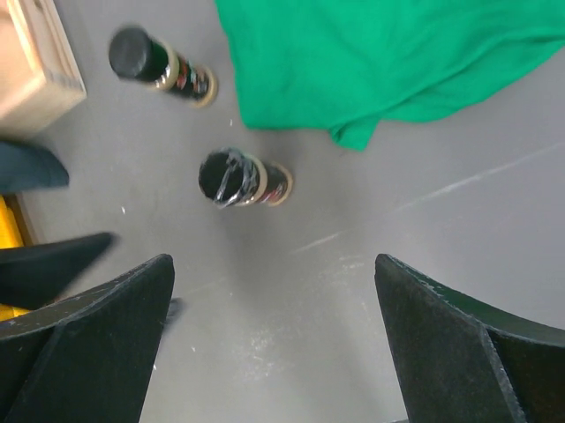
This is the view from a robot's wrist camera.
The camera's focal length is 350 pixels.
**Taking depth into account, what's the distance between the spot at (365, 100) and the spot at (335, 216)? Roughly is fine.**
Measured point to point, the spot at (365, 100) and the spot at (335, 216) are 106 millimeters apart.

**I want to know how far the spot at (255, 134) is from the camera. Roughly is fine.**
Looking through the camera, the spot at (255, 134) is about 345 millimeters away.

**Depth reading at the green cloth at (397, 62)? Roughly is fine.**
From the viewpoint of this photo, the green cloth at (397, 62) is 285 millimeters away.

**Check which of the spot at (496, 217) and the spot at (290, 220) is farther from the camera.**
Of the two, the spot at (496, 217) and the spot at (290, 220), the farther is the spot at (290, 220).

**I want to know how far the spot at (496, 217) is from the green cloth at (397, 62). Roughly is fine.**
The distance of the spot at (496, 217) from the green cloth at (397, 62) is about 151 millimeters.

